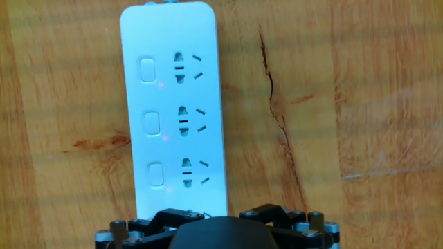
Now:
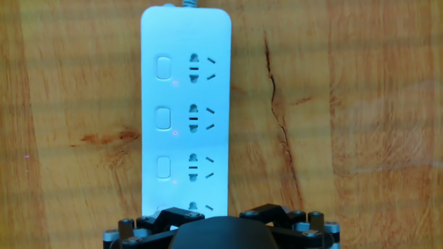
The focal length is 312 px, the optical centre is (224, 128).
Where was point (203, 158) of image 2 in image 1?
[197, 162]
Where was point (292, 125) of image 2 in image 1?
[293, 126]
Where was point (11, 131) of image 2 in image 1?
[6, 138]
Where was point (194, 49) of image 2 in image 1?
[178, 47]
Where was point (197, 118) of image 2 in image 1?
[187, 121]
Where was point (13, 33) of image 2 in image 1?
[4, 40]
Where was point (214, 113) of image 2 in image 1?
[204, 114]
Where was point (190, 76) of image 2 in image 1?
[176, 76]
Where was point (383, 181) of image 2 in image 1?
[399, 186]
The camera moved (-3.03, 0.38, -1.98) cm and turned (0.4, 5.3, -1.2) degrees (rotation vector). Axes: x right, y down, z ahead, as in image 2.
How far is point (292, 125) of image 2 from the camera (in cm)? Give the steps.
Same point in image 1: (293, 126)
Lens distortion: small
With the camera's turn undone = (293, 126) rotated by (-0.4, -5.3, 1.2) degrees = (263, 129)
Shift in x = 263 − 292 = -29 px
Pixels from centre = 263 − 224 = 39 px
Depth = (focal length × move right − pixels from centre × move ahead) / shift = (312 × (-3.03) − 39 × (-1.98)) / (-29) = (-945.36 − (-77.22)) / (-29) = -868.14 / (-29) = 29.9 cm
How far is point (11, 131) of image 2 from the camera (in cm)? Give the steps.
Same point in image 1: (6, 138)
Lens distortion: small
With the camera's turn undone = (6, 138) rotated by (-0.4, -5.3, 1.2) degrees = (-40, 136)
Shift in x = -40 − 11 = -51 px
Pixels from centre = -40 − 224 = -264 px
Depth = (focal length × move right − pixels from centre × move ahead) / shift = (312 × (-3.03) − (-264) × (-1.98)) / (-51) = (-945.36 − 522.72) / (-51) = -1468.08 / (-51) = 28.8 cm
